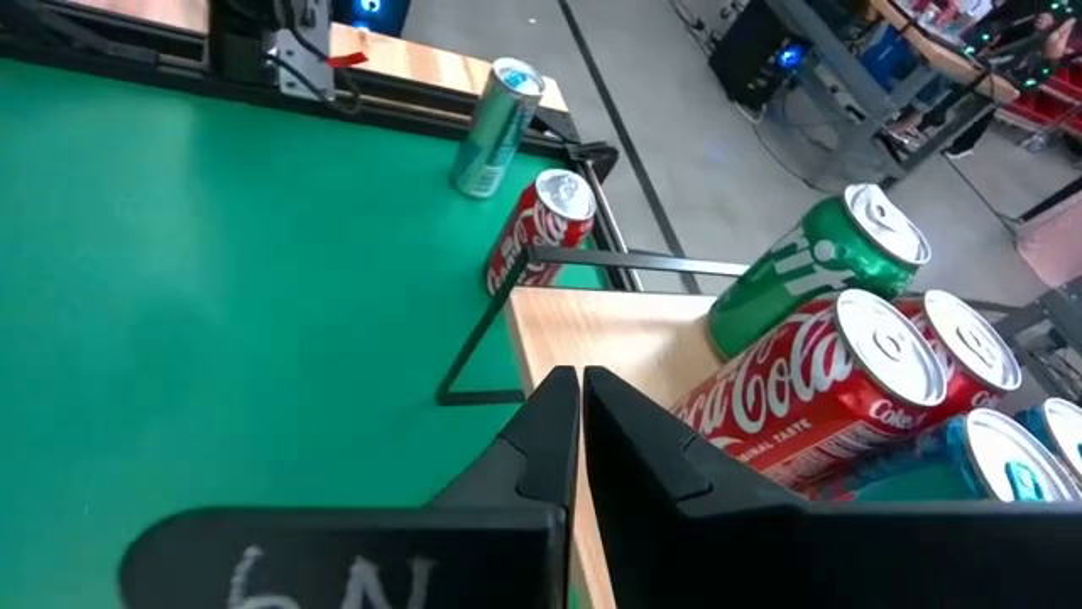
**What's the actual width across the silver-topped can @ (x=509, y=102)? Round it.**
approx. 5 cm

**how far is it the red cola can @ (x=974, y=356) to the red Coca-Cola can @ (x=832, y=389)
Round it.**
approx. 9 cm

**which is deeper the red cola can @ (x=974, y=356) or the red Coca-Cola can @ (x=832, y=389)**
the red cola can

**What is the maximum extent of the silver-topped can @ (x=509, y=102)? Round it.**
approx. 14 cm

